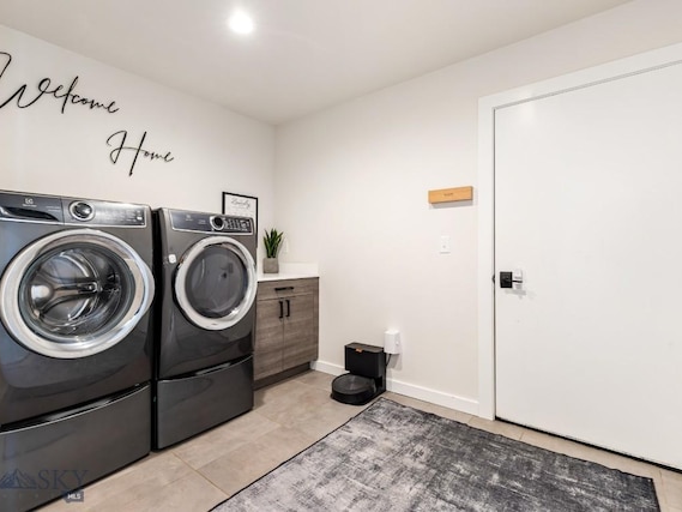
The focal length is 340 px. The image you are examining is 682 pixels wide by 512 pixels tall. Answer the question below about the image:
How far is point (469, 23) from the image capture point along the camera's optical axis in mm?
2028

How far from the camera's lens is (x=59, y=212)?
1444 millimetres

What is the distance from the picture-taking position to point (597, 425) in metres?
2.00

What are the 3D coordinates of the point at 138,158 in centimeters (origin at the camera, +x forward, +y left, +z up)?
(253, 153, 73)

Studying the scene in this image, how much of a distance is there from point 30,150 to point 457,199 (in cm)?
274

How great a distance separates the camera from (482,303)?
2.33 metres

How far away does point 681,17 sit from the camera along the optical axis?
181 centimetres

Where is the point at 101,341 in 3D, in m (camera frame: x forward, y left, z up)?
(1.56, 1.12, -0.40)

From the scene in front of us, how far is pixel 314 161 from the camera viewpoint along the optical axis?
10.7ft

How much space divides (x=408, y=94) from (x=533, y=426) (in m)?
2.45

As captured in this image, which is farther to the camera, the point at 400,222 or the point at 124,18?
the point at 400,222

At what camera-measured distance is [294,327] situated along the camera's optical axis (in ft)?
9.70

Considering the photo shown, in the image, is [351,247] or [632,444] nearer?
[632,444]

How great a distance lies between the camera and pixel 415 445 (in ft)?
6.46

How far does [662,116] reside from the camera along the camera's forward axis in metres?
1.84

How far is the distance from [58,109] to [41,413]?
1838 mm

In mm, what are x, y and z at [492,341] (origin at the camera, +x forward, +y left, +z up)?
(2307, -984, -557)

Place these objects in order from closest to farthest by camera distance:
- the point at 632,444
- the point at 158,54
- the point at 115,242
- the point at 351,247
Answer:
the point at 115,242
the point at 632,444
the point at 158,54
the point at 351,247

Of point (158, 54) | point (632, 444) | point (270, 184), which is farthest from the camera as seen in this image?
point (270, 184)

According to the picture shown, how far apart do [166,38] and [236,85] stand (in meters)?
0.69

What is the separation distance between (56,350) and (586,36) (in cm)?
314

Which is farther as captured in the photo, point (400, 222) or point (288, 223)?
point (288, 223)

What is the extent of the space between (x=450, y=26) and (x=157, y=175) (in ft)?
7.50
